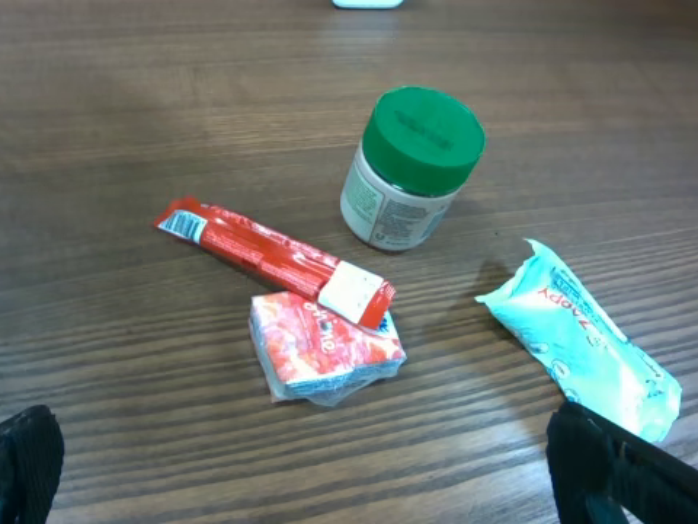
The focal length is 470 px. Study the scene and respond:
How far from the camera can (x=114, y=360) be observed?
236 mm

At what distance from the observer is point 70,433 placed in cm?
21.3

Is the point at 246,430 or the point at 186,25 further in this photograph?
the point at 186,25

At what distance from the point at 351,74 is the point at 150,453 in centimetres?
33.9

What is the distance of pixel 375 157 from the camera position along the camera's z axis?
0.26m

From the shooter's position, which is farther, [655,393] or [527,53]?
[527,53]

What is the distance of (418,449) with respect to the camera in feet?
0.83

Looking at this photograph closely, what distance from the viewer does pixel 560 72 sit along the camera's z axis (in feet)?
1.65

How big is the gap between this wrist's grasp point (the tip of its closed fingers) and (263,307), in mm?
156

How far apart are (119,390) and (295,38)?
34.2cm

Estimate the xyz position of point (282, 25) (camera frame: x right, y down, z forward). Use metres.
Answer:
(-0.062, -0.220, 0.435)

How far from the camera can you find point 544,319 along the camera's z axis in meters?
0.28

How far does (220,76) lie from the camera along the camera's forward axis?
37.6cm

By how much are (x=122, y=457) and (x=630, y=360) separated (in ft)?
0.93

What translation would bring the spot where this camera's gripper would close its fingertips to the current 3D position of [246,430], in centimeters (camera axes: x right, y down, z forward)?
(-4.3, 5.1, 14.0)

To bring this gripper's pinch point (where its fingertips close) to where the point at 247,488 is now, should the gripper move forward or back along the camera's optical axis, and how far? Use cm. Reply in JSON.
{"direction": "forward", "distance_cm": 12.6}

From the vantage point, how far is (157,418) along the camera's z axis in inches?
8.93

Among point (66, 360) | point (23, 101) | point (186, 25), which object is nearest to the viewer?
point (66, 360)

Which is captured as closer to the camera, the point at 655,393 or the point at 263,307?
the point at 263,307

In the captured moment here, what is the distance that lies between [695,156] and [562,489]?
501 mm

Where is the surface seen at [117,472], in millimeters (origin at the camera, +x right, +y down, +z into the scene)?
(-108, 98, 210)

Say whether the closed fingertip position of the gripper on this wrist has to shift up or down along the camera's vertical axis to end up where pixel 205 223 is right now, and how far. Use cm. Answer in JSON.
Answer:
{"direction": "up", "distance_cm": 5.7}

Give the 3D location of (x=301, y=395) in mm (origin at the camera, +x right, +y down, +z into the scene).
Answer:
(-24, 66, 234)

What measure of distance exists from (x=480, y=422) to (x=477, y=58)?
0.36 metres

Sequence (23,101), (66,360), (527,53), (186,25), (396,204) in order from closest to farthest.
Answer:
(66,360)
(396,204)
(23,101)
(186,25)
(527,53)

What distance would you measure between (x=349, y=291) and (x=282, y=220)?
0.09 m

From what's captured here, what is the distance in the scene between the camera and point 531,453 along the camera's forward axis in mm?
269
